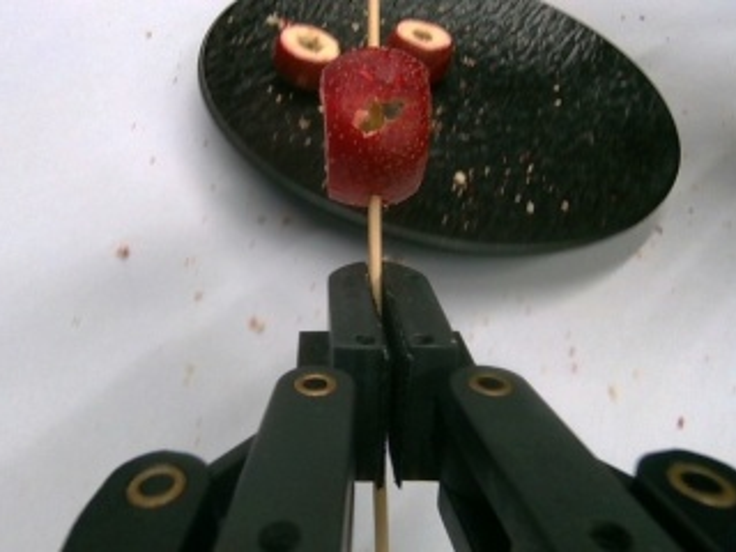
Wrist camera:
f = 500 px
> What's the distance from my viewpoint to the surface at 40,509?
12 centimetres.
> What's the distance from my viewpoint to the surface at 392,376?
8 centimetres.
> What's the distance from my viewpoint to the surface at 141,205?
18 centimetres.
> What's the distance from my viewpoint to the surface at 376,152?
8 centimetres.
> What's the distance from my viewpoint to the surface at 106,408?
13 centimetres.
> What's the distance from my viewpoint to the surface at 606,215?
19 centimetres.
